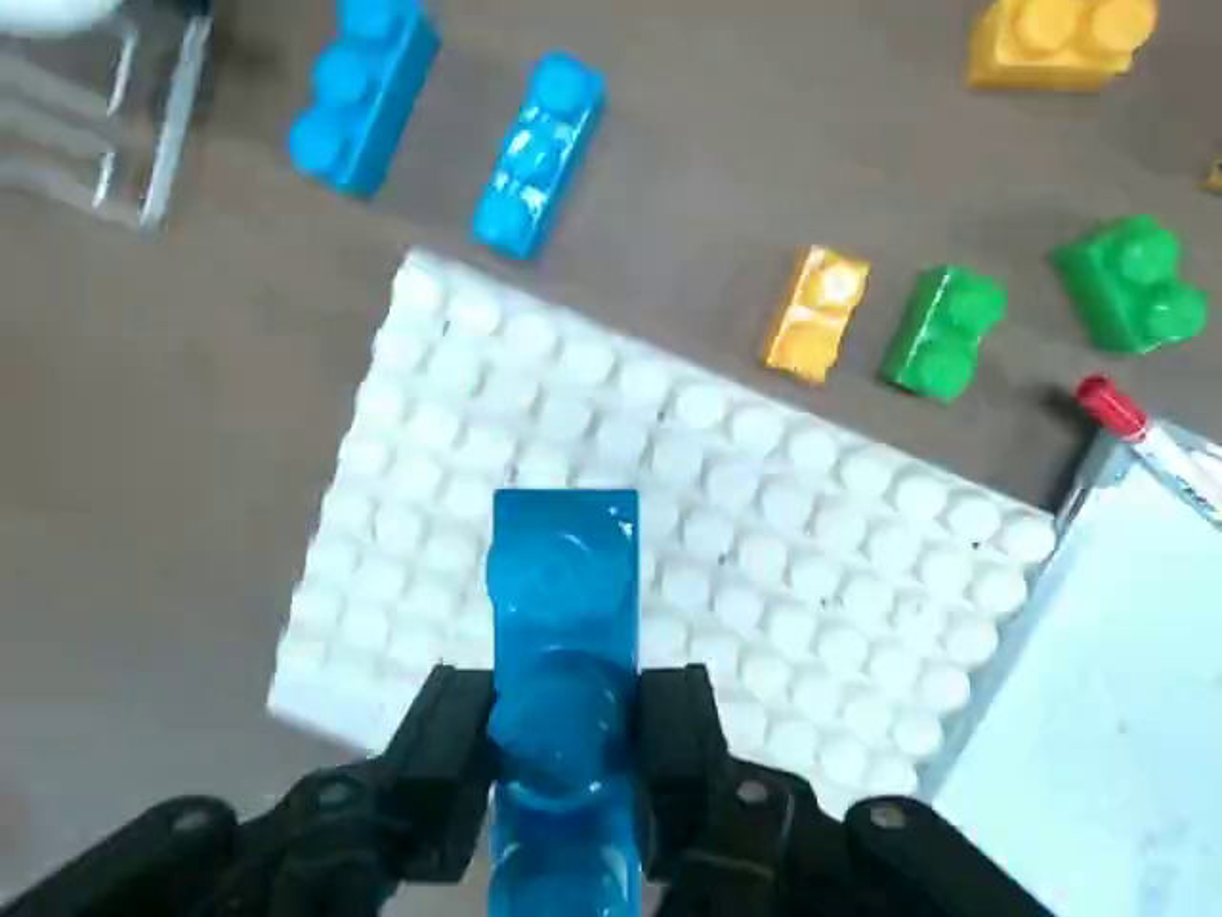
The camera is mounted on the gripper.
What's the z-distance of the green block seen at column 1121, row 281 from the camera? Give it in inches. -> Approx. 14.0 inches
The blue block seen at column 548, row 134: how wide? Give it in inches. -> Approx. 1.5 inches
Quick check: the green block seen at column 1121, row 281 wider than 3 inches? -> No
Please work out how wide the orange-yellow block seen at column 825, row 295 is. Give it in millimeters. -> Approx. 33 millimeters
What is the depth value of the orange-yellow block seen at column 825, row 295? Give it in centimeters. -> Approx. 36.1 centimeters
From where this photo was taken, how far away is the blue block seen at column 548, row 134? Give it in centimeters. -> Approx. 35.0 centimeters
